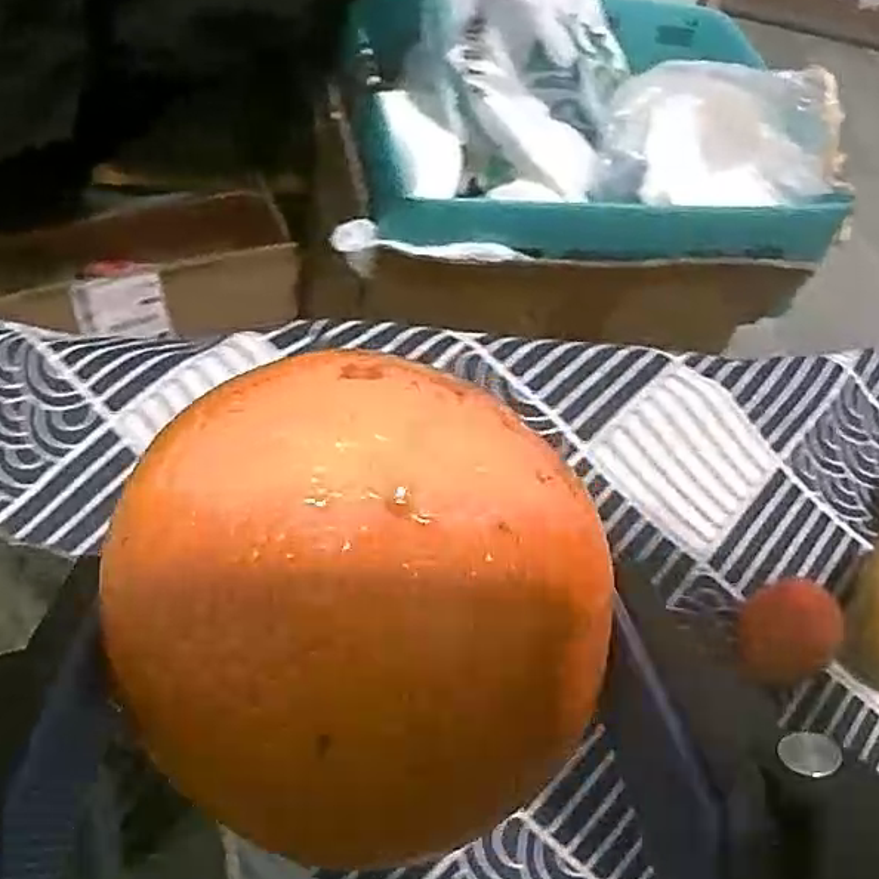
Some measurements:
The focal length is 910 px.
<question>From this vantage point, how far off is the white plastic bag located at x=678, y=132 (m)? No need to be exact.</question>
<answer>0.61</answer>
